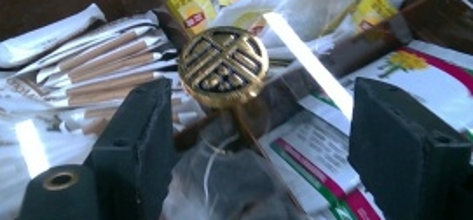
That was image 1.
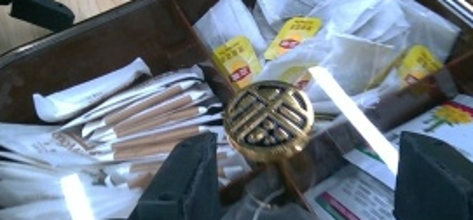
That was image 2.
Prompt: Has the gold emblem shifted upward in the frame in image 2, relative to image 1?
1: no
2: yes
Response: 1

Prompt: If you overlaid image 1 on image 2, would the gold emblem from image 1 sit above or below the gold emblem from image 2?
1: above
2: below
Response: 1

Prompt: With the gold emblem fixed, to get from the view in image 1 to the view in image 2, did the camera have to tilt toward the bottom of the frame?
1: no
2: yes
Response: 1

